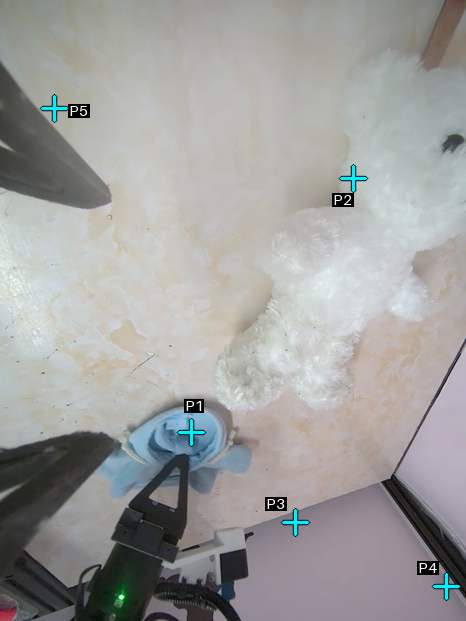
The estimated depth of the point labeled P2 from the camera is 8.1 inches.
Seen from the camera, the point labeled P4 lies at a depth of 20.5 inches.
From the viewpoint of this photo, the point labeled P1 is 13.9 inches away.
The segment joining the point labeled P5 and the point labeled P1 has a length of 13.8 inches.
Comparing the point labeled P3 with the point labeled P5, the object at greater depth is the point labeled P3.
